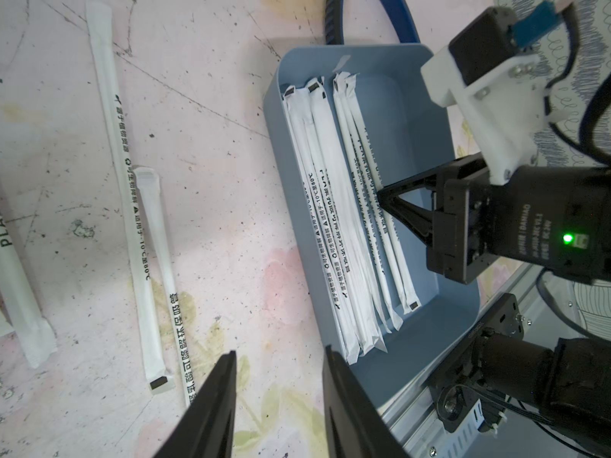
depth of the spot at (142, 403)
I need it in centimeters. 16.3
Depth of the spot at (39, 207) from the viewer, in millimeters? 135
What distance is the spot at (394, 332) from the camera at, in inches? 11.1
